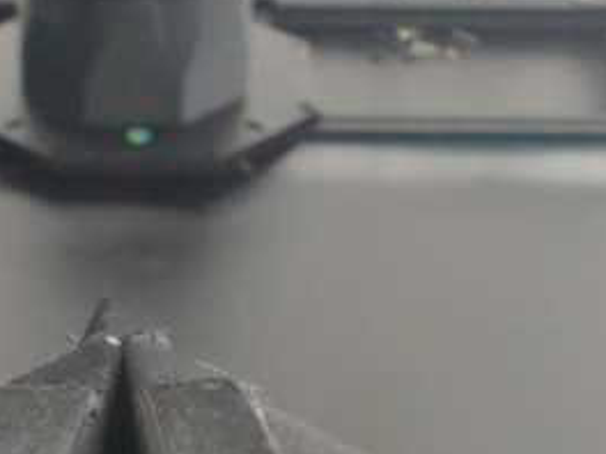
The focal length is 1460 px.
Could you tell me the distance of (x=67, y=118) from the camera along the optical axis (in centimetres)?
72.8

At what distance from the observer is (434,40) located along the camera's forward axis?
94.2 centimetres

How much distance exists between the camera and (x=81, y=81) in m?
0.712

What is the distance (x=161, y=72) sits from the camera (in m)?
0.710

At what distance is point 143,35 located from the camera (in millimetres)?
695

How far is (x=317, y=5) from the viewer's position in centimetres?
93.4
